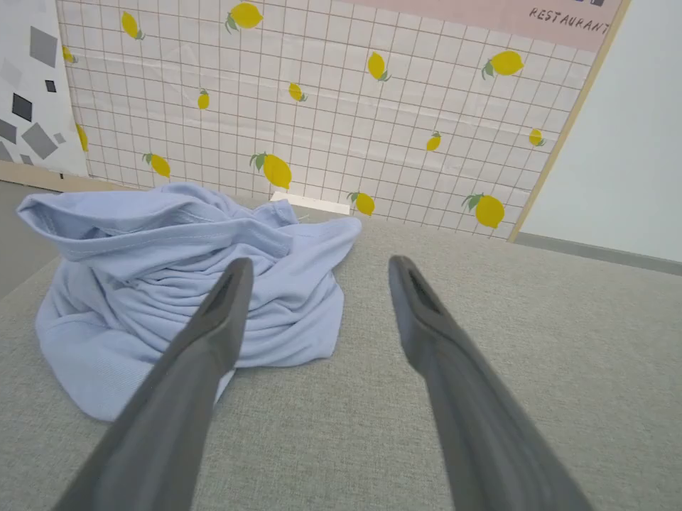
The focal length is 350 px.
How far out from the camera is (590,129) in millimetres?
957

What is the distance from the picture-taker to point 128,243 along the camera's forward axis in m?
0.191

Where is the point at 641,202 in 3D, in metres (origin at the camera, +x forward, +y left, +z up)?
(1.062, -0.862, 0.153)

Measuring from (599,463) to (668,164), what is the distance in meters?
1.141

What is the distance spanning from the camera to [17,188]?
91.2 cm

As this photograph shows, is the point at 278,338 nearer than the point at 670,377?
Yes

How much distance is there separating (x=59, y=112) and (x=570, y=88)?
1189mm

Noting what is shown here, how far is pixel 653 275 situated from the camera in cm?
45.6

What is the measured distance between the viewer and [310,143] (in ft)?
2.731

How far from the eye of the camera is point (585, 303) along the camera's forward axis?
35.7 centimetres

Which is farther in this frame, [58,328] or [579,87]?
[579,87]

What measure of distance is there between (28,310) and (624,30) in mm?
1212

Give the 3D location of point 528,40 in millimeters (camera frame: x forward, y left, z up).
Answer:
(705, -369, 426)

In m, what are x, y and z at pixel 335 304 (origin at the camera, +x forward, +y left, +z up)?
(0.268, 0.005, -0.037)

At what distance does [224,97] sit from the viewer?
778mm

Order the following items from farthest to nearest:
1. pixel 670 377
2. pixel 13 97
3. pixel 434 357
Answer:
1. pixel 13 97
2. pixel 670 377
3. pixel 434 357

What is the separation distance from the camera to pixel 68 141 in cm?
84.0

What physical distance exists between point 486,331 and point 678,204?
1168 millimetres

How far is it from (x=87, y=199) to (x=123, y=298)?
0.206 feet

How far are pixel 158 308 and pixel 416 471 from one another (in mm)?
173

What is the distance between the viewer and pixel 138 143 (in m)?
0.842

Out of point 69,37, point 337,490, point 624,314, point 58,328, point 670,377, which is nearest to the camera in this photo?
point 337,490

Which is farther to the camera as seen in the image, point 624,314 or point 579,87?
point 579,87
